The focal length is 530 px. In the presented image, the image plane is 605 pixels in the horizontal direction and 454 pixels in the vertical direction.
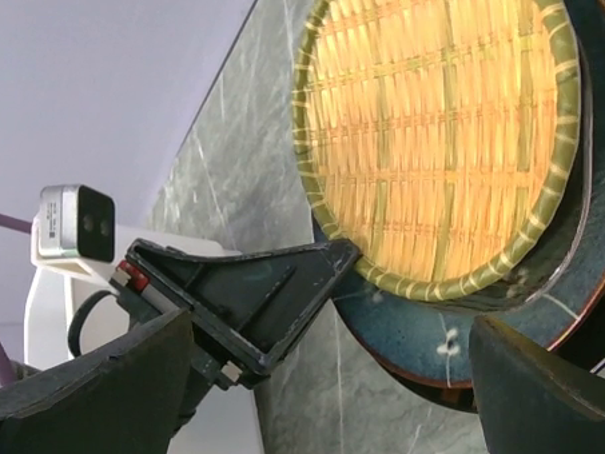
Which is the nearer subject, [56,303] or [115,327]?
[115,327]

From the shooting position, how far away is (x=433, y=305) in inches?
10.75

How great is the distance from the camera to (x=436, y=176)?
0.256 metres

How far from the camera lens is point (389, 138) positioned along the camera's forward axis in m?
0.282

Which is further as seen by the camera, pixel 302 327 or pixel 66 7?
pixel 66 7

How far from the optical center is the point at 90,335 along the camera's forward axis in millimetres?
396

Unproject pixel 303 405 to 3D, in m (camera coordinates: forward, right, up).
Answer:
(0.431, 0.001, -0.149)

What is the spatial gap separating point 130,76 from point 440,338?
508 millimetres

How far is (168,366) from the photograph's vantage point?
0.435 ft

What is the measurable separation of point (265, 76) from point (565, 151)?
15.02 inches

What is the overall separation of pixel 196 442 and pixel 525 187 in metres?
0.323

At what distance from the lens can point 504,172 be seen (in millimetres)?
218

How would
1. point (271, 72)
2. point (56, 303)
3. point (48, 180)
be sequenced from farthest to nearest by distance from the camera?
point (48, 180), point (56, 303), point (271, 72)

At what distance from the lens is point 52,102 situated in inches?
24.85

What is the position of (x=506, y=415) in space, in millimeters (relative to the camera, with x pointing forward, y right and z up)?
(107, 44, -41)

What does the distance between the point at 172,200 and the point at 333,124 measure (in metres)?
0.467

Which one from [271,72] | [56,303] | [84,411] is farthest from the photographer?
[56,303]

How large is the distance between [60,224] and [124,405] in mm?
209

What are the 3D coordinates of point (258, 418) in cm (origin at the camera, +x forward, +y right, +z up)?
(45.7, -3.9, -16.9)

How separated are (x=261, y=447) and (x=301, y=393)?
62 mm

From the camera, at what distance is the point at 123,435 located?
0.347ft

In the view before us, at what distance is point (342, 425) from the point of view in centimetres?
38.5
